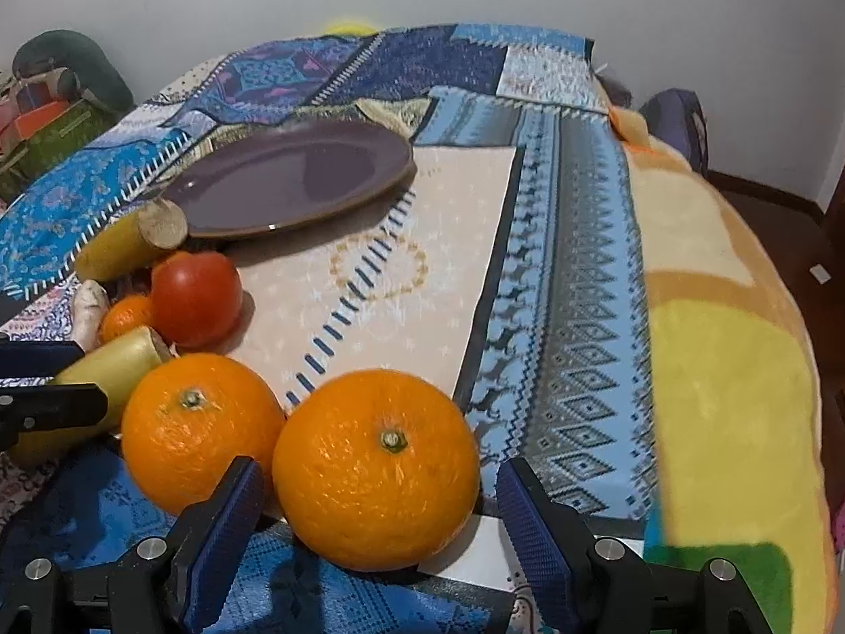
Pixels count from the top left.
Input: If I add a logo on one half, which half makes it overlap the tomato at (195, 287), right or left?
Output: left
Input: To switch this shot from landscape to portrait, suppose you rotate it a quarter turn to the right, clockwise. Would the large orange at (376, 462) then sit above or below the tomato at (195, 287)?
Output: below
